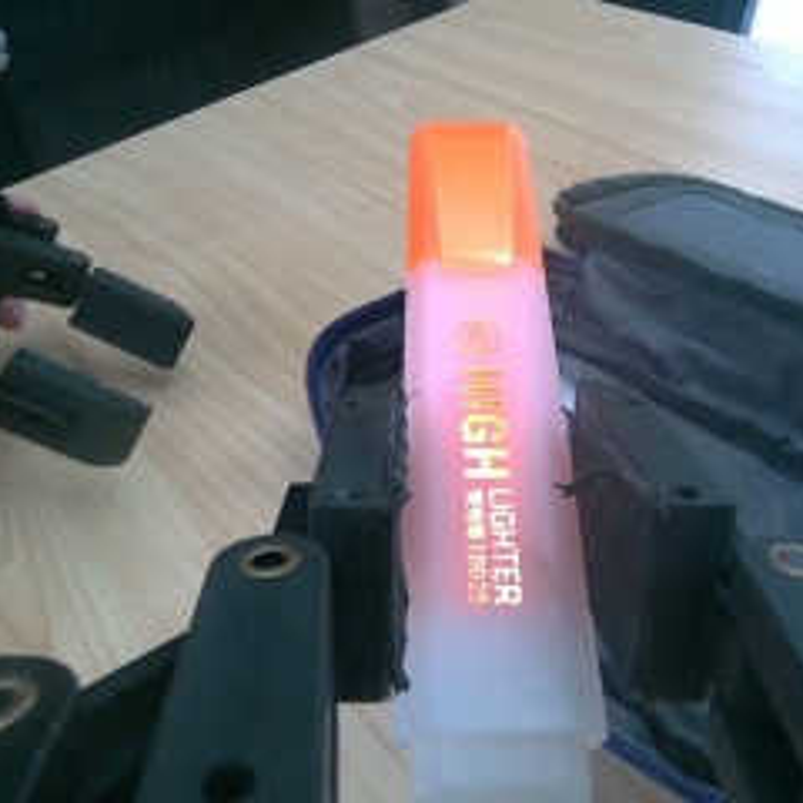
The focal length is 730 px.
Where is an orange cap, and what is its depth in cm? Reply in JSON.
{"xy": [470, 175], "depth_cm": 13.6}
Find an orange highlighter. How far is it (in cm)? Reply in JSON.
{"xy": [500, 710], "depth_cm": 8.0}
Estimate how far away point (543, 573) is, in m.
0.087
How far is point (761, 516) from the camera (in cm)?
20.8
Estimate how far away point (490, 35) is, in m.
0.507
